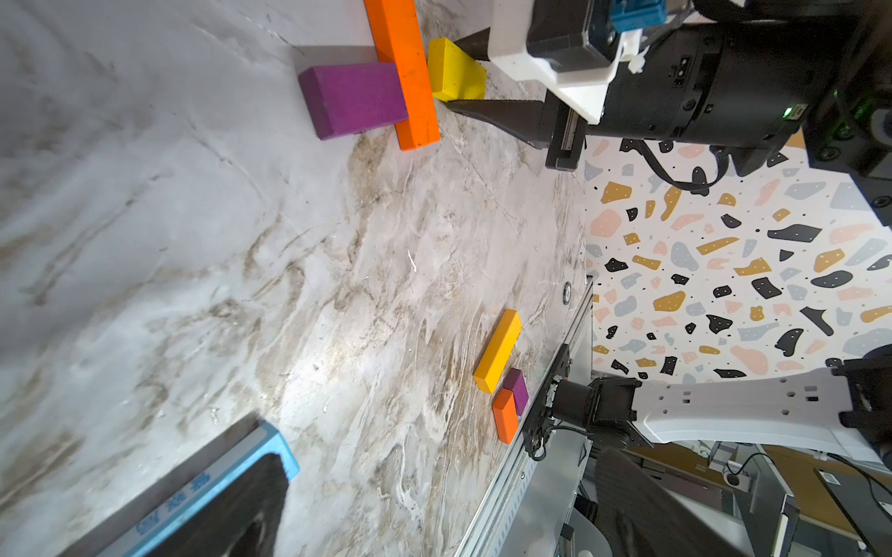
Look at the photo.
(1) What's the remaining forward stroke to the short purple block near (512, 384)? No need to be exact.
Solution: ~23 centimeters
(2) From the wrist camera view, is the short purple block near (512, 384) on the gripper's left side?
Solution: no
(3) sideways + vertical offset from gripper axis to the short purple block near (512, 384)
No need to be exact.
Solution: right: 9 centimeters, then down: 18 centimeters
